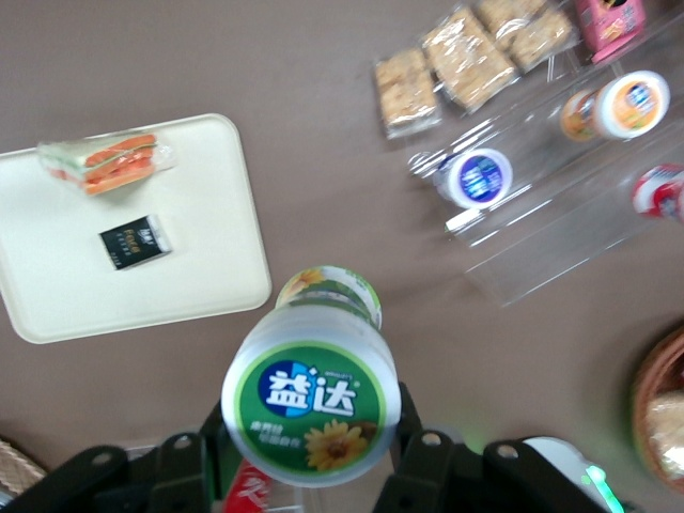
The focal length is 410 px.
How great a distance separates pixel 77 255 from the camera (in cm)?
57.6

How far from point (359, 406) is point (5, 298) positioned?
26.87 inches

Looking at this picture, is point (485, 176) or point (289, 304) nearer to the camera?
point (289, 304)

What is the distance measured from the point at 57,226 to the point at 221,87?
30.1 centimetres

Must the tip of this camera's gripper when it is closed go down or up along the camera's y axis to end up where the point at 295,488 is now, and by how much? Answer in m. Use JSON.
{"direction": "down", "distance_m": 0.297}

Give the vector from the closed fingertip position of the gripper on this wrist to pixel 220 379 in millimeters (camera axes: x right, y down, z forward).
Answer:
(-178, 130, 456)

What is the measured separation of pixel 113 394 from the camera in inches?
24.37

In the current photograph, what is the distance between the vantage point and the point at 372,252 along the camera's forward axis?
56.9 centimetres

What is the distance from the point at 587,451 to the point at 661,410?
0.120 m

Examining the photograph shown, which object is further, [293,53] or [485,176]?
[293,53]

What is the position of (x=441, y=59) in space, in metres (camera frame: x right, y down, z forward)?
(0.114, -0.237, 0.490)

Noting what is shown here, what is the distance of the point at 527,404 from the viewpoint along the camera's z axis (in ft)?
2.005

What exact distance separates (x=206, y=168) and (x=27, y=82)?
256 millimetres

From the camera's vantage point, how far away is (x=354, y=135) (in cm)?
53.9

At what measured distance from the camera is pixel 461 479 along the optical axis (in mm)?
96

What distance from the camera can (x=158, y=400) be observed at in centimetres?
61.9

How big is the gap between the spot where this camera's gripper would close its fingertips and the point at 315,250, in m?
0.421

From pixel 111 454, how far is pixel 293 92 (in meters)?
0.503

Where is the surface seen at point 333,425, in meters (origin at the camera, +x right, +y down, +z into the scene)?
(-0.004, 0.050, 0.122)

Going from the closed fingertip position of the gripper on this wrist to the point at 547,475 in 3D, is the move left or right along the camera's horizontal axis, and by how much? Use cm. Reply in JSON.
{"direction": "right", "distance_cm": 5.4}

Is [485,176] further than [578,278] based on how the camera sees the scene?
No

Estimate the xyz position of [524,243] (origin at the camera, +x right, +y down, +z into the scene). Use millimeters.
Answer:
(243, -19, 563)

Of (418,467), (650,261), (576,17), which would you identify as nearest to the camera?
(418,467)

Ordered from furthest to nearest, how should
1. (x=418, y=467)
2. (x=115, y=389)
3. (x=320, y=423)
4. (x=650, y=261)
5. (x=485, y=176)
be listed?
(x=115, y=389)
(x=650, y=261)
(x=485, y=176)
(x=320, y=423)
(x=418, y=467)

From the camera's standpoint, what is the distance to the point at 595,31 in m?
0.456

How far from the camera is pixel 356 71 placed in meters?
0.523

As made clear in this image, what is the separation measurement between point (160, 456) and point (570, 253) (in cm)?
58.6
